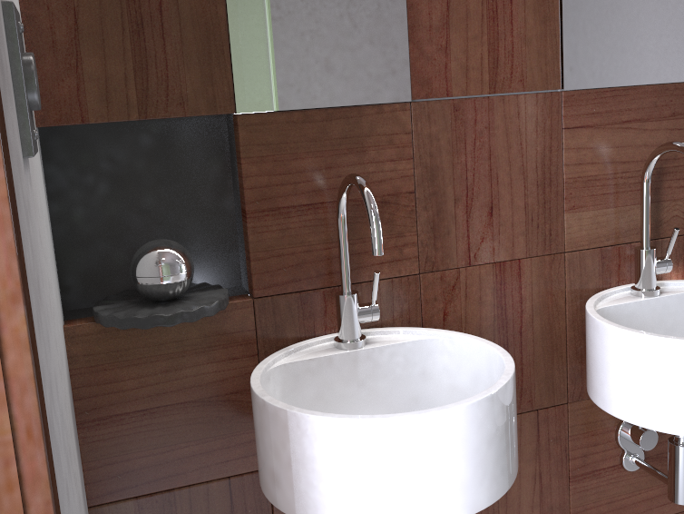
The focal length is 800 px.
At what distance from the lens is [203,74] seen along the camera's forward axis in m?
1.31

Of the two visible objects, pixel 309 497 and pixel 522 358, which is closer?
pixel 309 497

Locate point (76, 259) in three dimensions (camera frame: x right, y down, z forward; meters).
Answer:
(-0.46, 0.00, 1.41)

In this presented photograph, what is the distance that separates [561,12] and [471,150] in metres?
0.31

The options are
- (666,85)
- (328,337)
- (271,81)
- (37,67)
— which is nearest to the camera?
(37,67)

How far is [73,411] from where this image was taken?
1.33 metres

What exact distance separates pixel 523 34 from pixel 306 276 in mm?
604

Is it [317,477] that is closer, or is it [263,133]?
[317,477]

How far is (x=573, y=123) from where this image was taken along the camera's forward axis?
1548 mm

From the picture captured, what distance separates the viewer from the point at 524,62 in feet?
4.89

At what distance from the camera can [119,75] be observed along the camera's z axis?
4.18 feet

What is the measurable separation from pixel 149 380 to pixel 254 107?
49 cm

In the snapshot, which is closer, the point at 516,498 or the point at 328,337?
the point at 328,337

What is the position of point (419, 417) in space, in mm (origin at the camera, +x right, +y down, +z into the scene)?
(104, 214, 1077)

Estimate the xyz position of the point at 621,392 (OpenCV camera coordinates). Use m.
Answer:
(0.49, 0.24, 1.39)

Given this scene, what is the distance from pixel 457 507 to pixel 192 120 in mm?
792

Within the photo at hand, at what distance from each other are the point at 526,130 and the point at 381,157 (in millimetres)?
300

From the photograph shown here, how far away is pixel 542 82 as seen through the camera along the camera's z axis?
151 centimetres

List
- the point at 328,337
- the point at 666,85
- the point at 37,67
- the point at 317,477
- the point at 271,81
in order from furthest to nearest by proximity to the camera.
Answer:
the point at 666,85 > the point at 328,337 > the point at 271,81 > the point at 37,67 > the point at 317,477

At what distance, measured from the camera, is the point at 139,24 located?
1.27 m

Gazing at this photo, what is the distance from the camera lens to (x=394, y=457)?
1083 mm

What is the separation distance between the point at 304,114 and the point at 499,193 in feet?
1.35

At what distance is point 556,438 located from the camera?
1662 mm
